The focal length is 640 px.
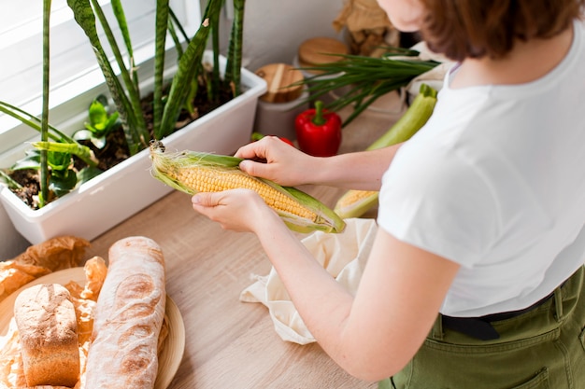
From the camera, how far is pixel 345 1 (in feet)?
5.13

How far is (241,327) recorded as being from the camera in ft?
3.53

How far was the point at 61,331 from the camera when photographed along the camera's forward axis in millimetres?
927

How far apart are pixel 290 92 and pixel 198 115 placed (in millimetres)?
216

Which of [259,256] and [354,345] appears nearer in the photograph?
[354,345]

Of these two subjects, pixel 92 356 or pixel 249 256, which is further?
pixel 249 256

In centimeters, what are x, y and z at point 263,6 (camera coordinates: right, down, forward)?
(-7, -43, 146)

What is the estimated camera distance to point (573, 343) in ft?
2.87

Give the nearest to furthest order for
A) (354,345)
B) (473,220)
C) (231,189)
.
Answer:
(473,220)
(354,345)
(231,189)

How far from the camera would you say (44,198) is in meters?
1.11

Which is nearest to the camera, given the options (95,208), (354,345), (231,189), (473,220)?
(473,220)

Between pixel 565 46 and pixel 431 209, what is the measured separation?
0.69ft

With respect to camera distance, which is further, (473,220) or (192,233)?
(192,233)

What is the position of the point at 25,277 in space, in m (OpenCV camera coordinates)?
(-0.45, 0.14, 1.07)

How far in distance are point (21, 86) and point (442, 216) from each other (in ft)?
3.14

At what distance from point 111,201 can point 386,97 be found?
2.34 ft

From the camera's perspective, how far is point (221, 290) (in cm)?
113

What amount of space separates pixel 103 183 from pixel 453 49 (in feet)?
2.49

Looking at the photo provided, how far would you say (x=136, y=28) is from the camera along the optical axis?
4.51 ft

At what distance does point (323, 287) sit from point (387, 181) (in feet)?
0.66

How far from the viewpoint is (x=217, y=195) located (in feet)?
2.96

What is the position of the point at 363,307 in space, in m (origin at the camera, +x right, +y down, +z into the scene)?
(0.07, 0.11, 0.64)

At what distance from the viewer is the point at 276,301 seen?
1.07 meters
